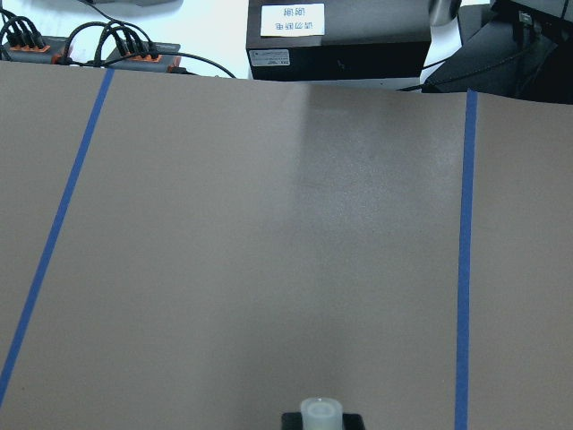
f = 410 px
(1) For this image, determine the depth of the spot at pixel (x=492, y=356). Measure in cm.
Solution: 35.0 cm, roughly.
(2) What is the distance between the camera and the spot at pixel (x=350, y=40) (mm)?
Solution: Roughly 507 mm.
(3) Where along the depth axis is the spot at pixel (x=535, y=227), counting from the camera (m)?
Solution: Roughly 0.382 m.
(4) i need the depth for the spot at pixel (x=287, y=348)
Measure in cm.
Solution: Estimated at 36.6 cm.
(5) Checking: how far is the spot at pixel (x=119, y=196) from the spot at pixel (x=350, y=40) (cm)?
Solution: About 32.8 cm apart.
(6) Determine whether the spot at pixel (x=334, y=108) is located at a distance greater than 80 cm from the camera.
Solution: no
